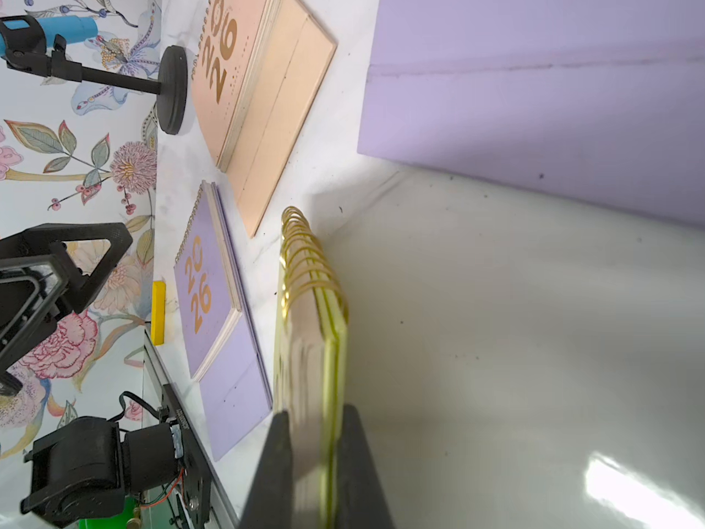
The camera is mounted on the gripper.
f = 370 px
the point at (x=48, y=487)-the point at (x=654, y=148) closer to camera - the point at (x=654, y=148)
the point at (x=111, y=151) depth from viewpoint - 0.609 m
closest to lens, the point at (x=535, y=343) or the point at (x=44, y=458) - the point at (x=535, y=343)
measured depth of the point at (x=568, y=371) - 0.121 m
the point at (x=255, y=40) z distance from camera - 0.246 m
